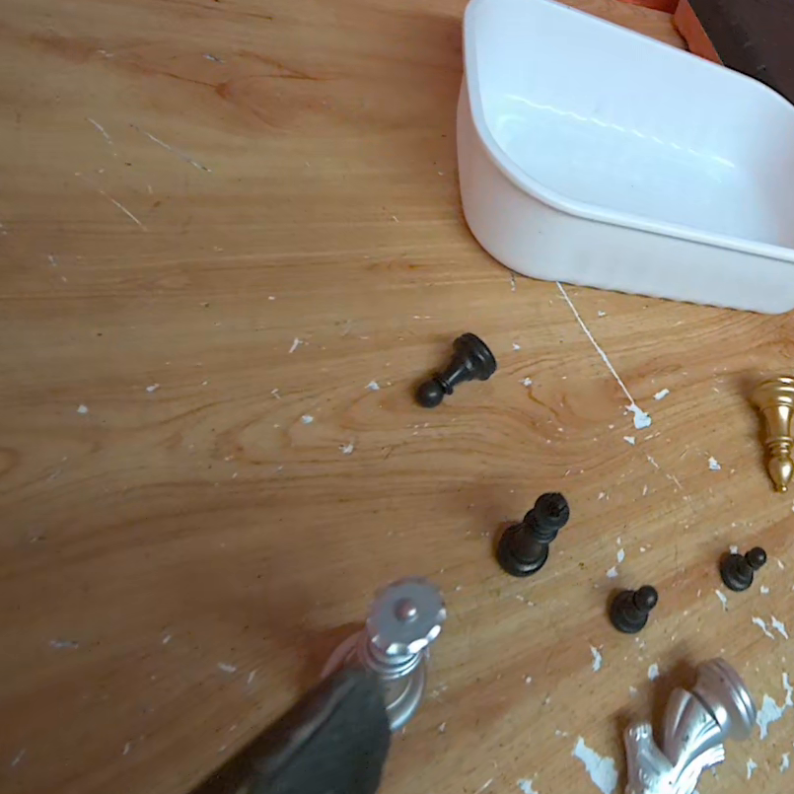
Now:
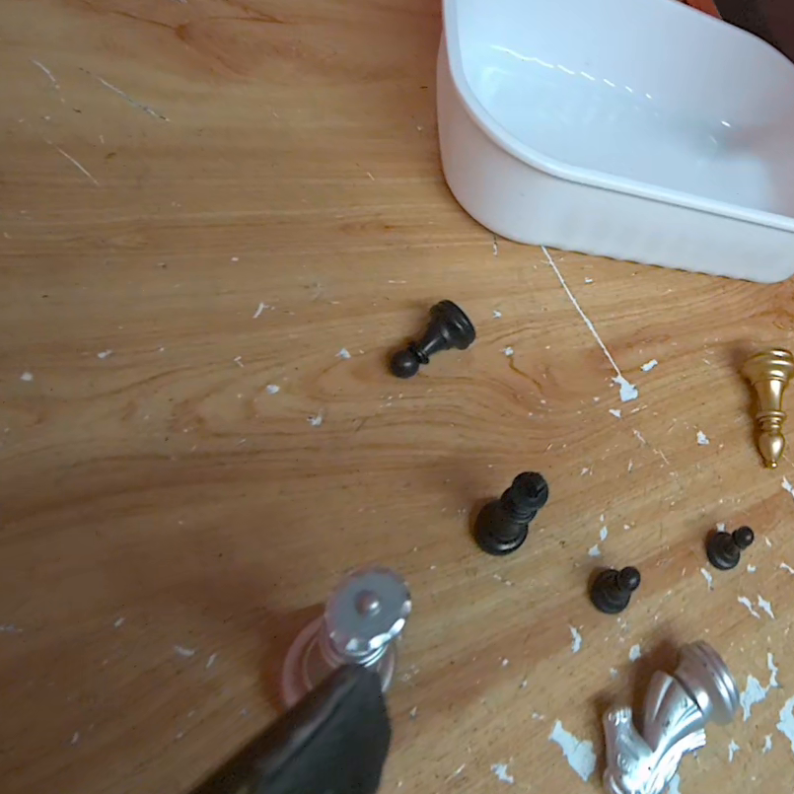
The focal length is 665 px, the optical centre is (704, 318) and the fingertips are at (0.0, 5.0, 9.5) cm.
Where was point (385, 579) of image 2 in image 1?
[421, 588]
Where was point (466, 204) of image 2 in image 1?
[485, 244]
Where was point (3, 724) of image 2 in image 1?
[62, 735]
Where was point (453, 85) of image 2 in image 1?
[474, 132]
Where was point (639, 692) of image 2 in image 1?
[659, 709]
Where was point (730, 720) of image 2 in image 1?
[748, 737]
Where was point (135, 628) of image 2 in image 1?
[182, 645]
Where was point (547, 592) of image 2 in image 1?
[568, 612]
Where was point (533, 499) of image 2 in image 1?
[555, 518]
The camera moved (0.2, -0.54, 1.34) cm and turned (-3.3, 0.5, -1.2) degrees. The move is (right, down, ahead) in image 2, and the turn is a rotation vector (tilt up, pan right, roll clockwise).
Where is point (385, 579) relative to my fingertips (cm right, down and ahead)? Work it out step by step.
Same point in image 1: (421, 588)
Lens distortion: small
Without the rotation = (421, 588) rotated by (3.3, -0.5, 1.2) degrees = (415, 539)
Shift in y = 539 − 579 = -40 px
Pixels from centre = 539 − 318 = 221 px
Depth = (focal length × move down − pixels from centre × move ahead) / shift = (665 × (-0.54) − 221 × 1.34) / (-40) = (-359.1 − 296.14) / (-40) = -655.24 / (-40) = 16.4 cm
Right of the camera ≈ -7.9 cm
Down from the camera ≈ 6.1 cm
Offset = (right, down, depth) − fingertips = (-7.9, 6.1, 16.4) − (0.0, 5.0, 9.5) = (-7.9, 1.1, 6.9) cm
Between the fingers? no
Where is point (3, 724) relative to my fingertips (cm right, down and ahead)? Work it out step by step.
Same point in image 1: (62, 735)
Lens distortion: small
Without the rotation = (62, 735) rotated by (3.3, -0.5, 1.2) degrees = (64, 674)
Shift in x = 64 − 3 = 61 px
Pixels from centre = 64 − 704 = -640 px
Depth = (focal length × move right − pixels from centre × move ahead) / shift = (665 × 0.2 − (-640) × 1.34) / 61 = (133 − (-857.6)) / 61 = 990.6 / 61 = 16.2 cm
Right of the camera ≈ -17.2 cm
Down from the camera ≈ 9.3 cm
Offset = (right, down, depth) − fingertips = (-17.2, 9.3, 16.2) − (0.0, 5.0, 9.5) = (-17.2, 4.3, 6.7) cm
Between the fingers? no
